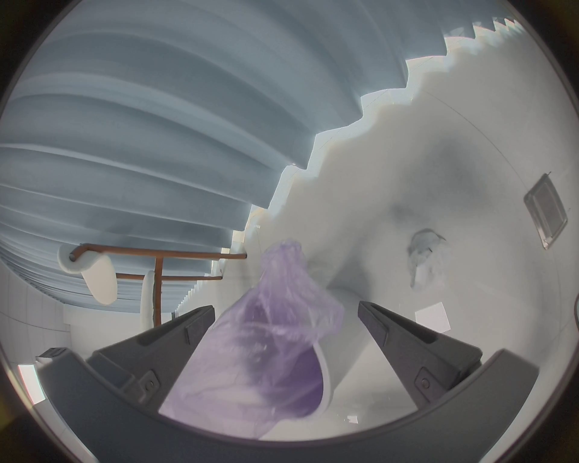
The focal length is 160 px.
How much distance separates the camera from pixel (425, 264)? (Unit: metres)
0.194

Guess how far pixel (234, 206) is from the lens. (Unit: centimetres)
64.2

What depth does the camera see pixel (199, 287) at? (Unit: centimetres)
132.2

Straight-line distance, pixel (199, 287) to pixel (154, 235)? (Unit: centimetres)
96.1

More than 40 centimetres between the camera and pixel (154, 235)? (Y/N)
Y

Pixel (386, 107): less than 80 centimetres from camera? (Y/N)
Y

